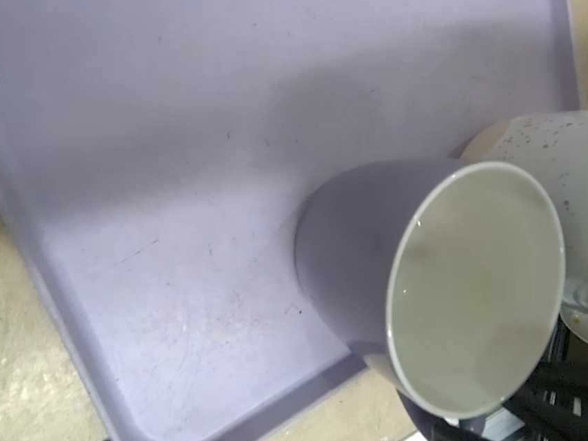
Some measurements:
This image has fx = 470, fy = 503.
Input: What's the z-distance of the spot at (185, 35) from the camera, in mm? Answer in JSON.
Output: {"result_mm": 194}
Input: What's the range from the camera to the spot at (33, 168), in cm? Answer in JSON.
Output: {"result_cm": 18.0}
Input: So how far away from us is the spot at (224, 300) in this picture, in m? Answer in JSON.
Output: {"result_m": 0.214}
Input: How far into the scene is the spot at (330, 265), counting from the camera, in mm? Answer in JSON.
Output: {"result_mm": 189}
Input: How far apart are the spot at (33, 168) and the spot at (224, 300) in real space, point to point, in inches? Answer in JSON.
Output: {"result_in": 3.5}
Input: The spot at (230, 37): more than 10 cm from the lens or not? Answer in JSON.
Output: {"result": true}
